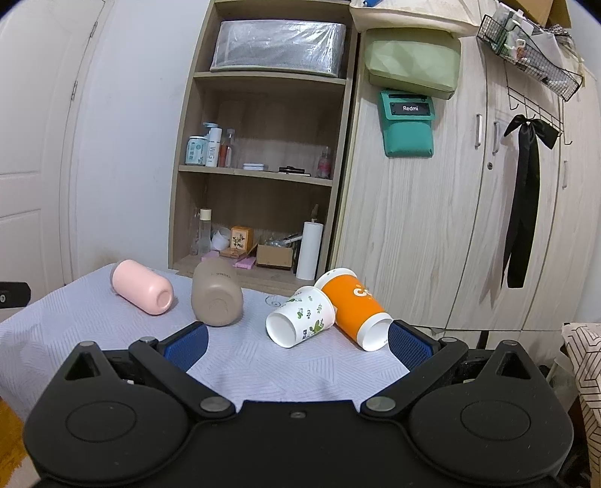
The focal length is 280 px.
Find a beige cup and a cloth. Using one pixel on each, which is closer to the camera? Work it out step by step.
Beige cup: at (218, 298), depth ≈ 36.1 cm
Cloth: at (243, 365), depth ≈ 30.8 cm
Compare the depths: 30.8 < 36.1
Closer to the camera: cloth
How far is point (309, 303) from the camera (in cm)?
37.5
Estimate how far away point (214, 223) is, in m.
1.051
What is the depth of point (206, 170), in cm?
75.2
